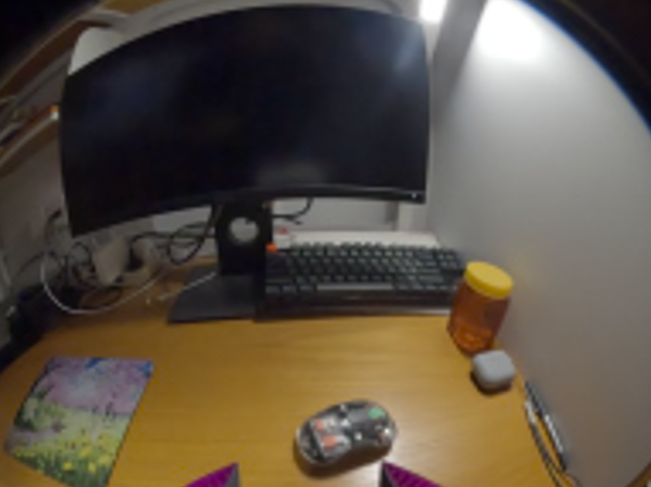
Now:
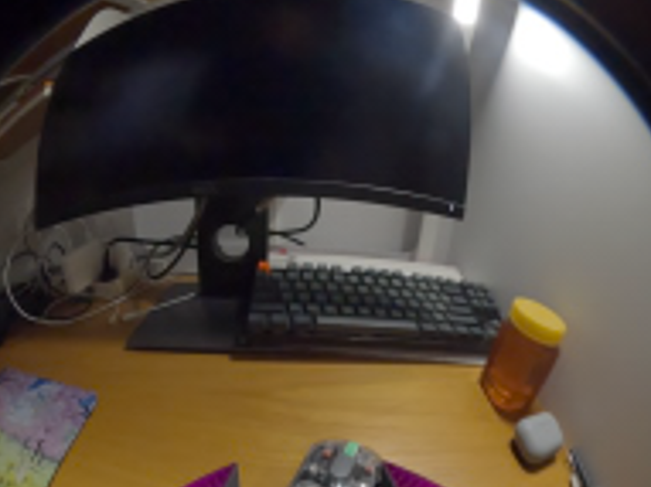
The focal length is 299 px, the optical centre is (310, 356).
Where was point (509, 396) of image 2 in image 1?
[472, 339]
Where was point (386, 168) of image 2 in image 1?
[360, 170]
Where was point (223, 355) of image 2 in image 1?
[247, 320]
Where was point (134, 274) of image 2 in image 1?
[158, 261]
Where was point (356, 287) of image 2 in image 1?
[345, 260]
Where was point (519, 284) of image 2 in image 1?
[480, 246]
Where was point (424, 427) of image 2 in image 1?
[400, 361]
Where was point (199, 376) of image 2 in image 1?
[232, 337]
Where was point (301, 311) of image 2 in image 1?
[304, 282]
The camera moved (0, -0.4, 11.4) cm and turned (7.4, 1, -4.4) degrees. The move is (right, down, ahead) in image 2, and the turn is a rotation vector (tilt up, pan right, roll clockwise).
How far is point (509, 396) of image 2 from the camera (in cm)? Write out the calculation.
In image 1: (472, 339)
Lens distortion: too large to triangulate
Depth ≈ 27.8 cm
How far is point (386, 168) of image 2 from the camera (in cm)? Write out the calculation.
In image 1: (360, 170)
Lens distortion: too large to triangulate
Depth ≈ 25.3 cm
